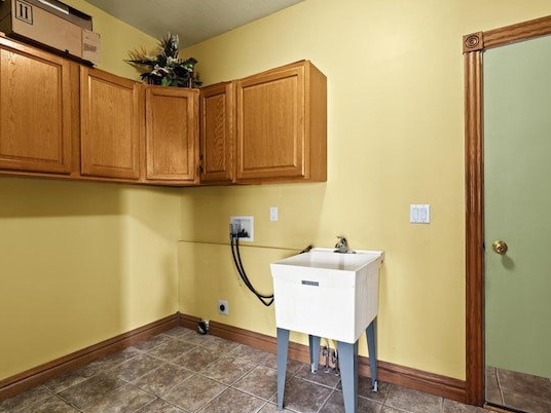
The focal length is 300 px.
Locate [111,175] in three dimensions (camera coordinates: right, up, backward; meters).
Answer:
(-1.12, 0.21, -2.17)

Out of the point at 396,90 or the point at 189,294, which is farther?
the point at 189,294

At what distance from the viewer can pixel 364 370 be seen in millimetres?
2009

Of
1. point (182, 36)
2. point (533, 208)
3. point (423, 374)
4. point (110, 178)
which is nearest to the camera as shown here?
point (533, 208)

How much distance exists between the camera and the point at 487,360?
1.65 meters

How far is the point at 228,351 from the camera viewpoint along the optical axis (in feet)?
8.01

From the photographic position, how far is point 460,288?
5.59 feet

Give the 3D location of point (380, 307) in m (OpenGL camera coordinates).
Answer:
(0.70, -0.67, -1.95)

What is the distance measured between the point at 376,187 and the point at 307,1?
147cm

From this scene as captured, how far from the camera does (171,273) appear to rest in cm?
298

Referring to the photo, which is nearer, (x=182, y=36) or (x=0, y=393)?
(x=0, y=393)

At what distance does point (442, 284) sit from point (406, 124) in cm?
100

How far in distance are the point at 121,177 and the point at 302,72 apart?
1.44 metres

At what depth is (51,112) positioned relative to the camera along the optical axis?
187cm

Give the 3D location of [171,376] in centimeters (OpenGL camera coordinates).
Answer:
(-70, -116, -210)

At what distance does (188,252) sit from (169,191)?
607mm

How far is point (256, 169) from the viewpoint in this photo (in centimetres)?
208

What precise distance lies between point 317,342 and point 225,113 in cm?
176

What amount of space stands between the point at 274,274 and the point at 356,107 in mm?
1242

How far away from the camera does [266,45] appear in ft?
8.07

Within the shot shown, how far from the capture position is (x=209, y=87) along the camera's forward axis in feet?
7.73

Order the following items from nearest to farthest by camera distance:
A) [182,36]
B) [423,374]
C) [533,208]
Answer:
[533,208]
[423,374]
[182,36]

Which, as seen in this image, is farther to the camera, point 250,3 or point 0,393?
point 250,3
